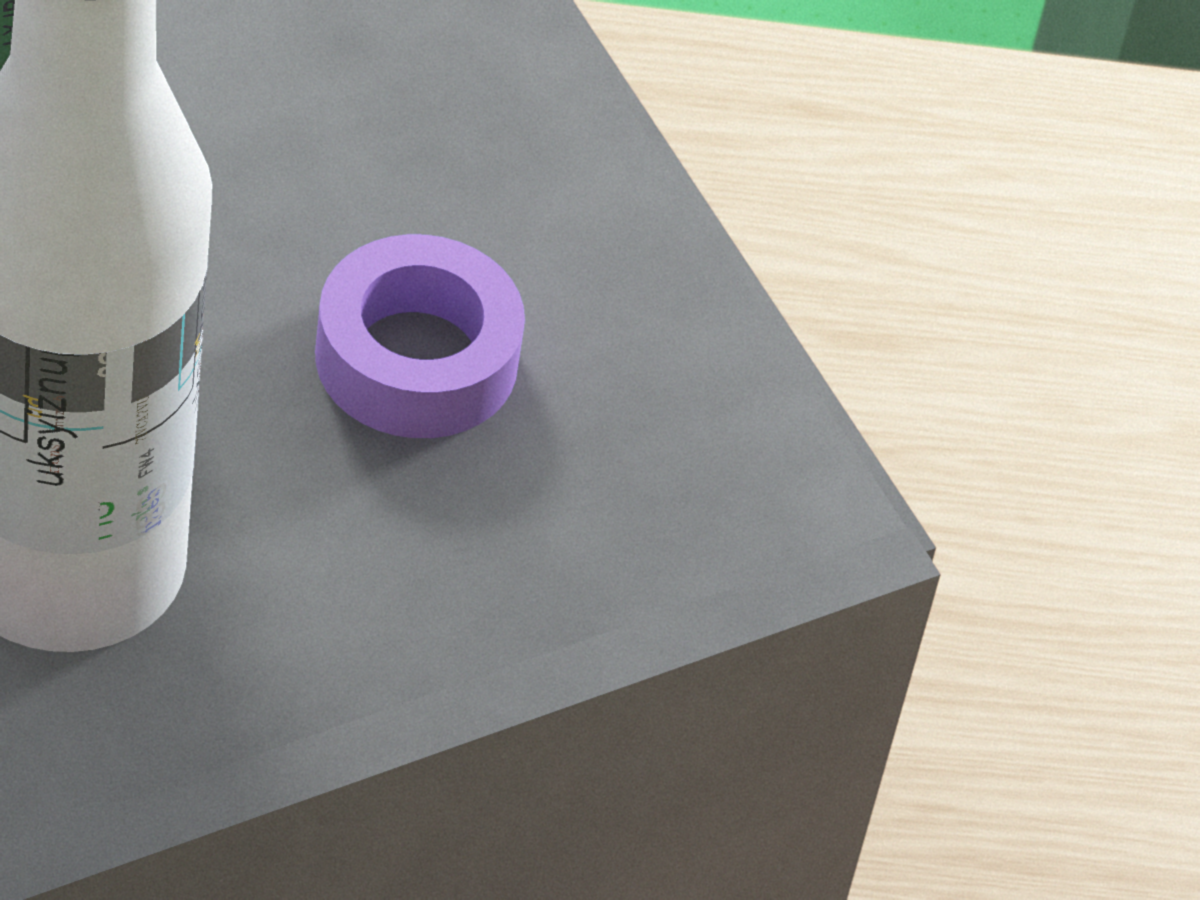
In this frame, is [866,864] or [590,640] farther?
[866,864]

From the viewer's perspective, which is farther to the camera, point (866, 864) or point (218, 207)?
point (866, 864)

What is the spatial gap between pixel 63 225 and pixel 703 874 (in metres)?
0.315

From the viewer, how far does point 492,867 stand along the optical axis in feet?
3.799

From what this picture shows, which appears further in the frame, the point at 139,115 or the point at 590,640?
the point at 590,640

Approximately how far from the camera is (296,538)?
1136 millimetres

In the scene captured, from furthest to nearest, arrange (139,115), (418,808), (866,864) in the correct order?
(866,864), (418,808), (139,115)

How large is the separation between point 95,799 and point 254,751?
0.041m

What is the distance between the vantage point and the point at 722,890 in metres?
1.230

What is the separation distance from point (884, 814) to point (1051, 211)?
0.889ft

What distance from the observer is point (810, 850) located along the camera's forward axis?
123.7 cm

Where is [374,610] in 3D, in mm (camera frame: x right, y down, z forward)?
(-56, 40, 1125)

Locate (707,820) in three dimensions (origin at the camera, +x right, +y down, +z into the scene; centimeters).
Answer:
(2.8, 9.8, 119.4)

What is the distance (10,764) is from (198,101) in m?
0.223

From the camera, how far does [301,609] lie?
3.683 ft

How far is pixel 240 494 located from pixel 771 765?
0.526ft

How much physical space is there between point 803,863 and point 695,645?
0.133 metres

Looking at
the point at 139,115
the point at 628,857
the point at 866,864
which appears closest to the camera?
the point at 139,115

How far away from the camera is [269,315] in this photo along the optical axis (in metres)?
1.180

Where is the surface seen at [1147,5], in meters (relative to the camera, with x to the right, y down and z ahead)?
(0.292, -0.237, 2.409)

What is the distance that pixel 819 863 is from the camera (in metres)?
1.245

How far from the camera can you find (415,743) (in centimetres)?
110.1

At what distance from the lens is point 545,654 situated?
1.122 m
